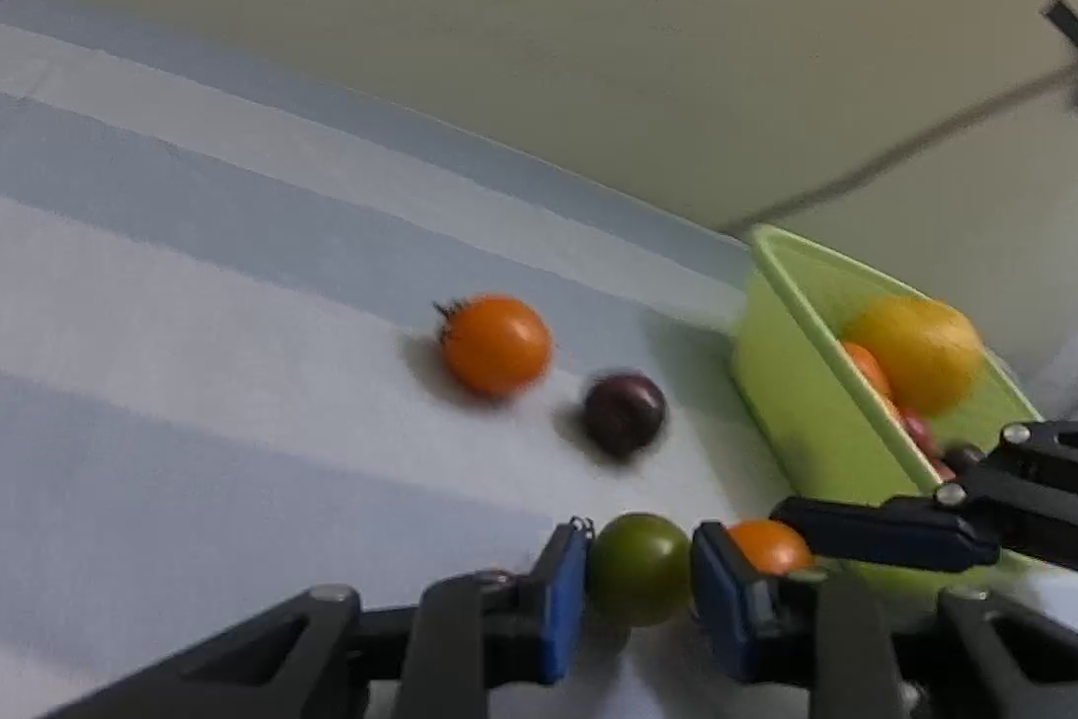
Question: open gripper how much for the orange tomato at pixel (492,337)? [centimetres] Leave out the unit.
Answer: 3.1

Question: For the log: distance between the green tomato at pixel (640,559) and the orange tomato at pixel (492,337)? [centimetres] Leave out the unit.
Answer: 7.9

Question: depth of the orange tomato at pixel (492,337)
[centimetres] Leave out the unit.
Answer: 19.7

Question: Which is closer to the camera if you compare the green tomato at pixel (640,559) and the big yellow-orange fruit at pixel (925,346)?
Answer: green tomato

